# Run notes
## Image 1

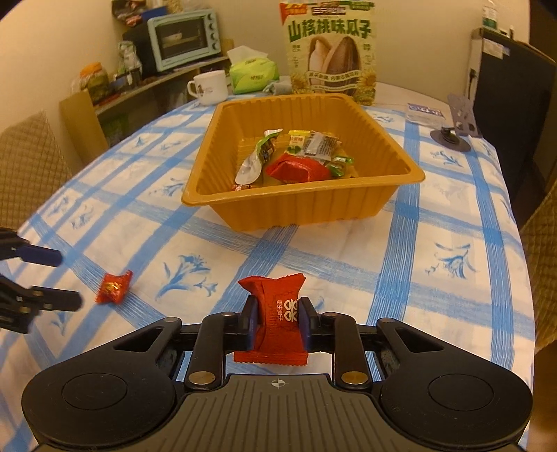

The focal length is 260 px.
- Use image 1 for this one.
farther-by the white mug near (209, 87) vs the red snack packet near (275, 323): 16.8 in
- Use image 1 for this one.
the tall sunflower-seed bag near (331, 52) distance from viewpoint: 17.0 in
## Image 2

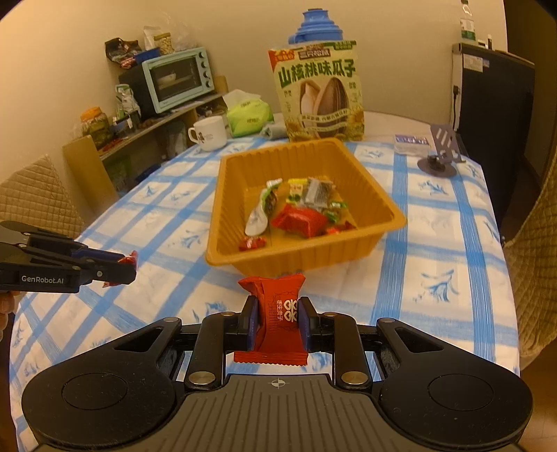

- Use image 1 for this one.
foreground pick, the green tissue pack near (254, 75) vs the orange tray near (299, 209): the orange tray
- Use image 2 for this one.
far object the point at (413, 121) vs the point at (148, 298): the point at (413, 121)
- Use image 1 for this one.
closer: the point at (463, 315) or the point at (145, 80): the point at (463, 315)
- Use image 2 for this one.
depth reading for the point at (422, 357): 2.4 in
